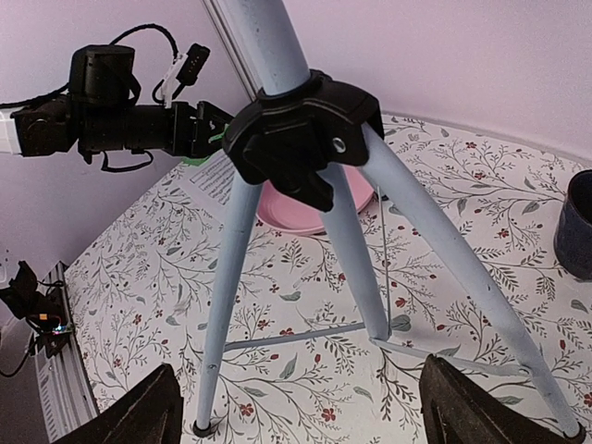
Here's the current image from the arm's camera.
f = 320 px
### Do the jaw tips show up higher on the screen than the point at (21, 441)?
Yes.

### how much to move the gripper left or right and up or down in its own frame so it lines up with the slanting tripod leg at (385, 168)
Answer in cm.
You'd move 3.0 cm to the right and 5.8 cm up.

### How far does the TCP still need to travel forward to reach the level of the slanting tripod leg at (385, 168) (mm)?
43 mm in the pointing direction.

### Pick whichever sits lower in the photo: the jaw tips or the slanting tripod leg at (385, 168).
In the photo, the jaw tips appear lower than the slanting tripod leg at (385, 168).

